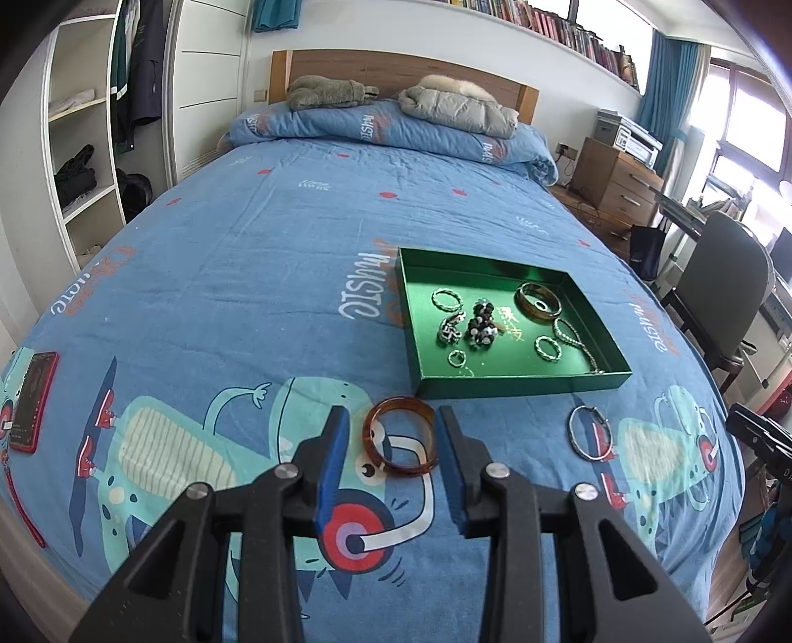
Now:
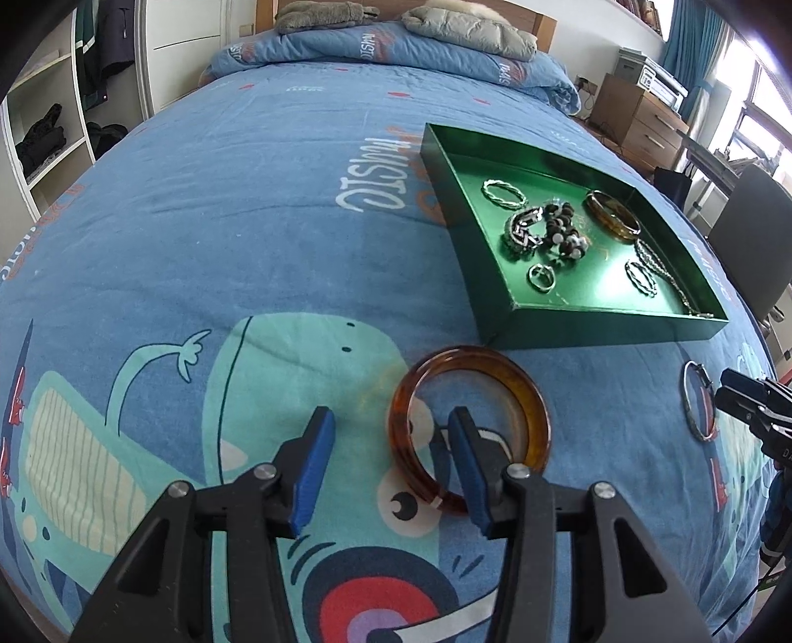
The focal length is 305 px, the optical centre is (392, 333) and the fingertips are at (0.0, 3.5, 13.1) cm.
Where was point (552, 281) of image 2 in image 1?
[463, 360]
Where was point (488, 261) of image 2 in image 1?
[414, 353]
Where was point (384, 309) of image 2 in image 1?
[363, 377]
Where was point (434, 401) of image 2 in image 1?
[385, 423]
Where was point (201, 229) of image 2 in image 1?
[256, 321]
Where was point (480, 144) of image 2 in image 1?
[437, 259]
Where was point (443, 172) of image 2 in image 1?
[403, 292]
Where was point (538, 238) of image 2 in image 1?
[460, 332]
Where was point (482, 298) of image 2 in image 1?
[413, 372]
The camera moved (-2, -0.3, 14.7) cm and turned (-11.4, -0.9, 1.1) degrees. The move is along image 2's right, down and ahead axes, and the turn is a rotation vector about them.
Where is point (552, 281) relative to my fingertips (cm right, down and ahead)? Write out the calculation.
Match in image 1: (463, 360)
Lens distortion: too large to triangulate
Depth by eye ≈ 17.3 cm
Right of the camera ≈ 10.2 cm
Down from the camera ≈ -3.3 cm
Offset = (right, down, depth) - fingertips = (10.2, -3.3, 17.3) - (0.0, 3.5, 13.1) = (10.2, -6.8, 4.2) cm
Between the fingers? no
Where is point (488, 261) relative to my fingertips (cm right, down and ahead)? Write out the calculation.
Match in image 1: (414, 353)
Lens distortion: too large to triangulate
Depth by eye ≈ 13.7 cm
Right of the camera ≈ 4.6 cm
Down from the camera ≈ -3.4 cm
Offset = (right, down, depth) - fingertips = (4.6, -3.4, 13.7) - (0.0, 3.5, 13.1) = (4.6, -6.9, 0.6) cm
Between the fingers? no
